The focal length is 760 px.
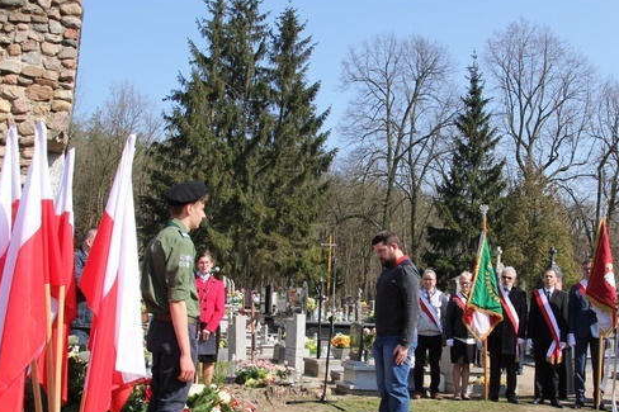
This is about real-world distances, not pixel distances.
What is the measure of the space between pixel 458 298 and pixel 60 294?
8487mm

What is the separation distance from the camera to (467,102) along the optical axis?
146 feet

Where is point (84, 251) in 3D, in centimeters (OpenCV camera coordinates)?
(-256, 52, 885)

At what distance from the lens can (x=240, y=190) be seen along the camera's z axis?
122ft

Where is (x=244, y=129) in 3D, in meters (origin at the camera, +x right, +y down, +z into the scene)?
(-3.31, -3.89, 39.17)

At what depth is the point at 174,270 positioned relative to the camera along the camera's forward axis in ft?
16.6

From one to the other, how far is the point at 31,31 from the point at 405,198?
41.6 meters

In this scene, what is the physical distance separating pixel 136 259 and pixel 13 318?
30.4 inches

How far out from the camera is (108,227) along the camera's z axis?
4787 millimetres

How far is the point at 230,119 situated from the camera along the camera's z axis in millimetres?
38376

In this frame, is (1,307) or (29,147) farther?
(29,147)

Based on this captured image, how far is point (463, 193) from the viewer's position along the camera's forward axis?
43227 millimetres

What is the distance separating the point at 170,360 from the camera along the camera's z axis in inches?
200

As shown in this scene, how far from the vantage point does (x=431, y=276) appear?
12.1 m

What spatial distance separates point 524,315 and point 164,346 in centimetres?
849

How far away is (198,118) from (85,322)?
29.3m

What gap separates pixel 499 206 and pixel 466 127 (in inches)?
199

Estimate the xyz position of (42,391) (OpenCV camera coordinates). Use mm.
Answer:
(-1957, 1364, 5710)

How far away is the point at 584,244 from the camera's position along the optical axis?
47876mm

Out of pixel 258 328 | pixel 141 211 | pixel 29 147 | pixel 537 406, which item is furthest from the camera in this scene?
pixel 141 211

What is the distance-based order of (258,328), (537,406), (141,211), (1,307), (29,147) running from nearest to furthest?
(1,307) → (29,147) → (537,406) → (258,328) → (141,211)

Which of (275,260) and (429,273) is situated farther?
(275,260)

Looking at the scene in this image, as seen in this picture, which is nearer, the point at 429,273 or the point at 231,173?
the point at 429,273
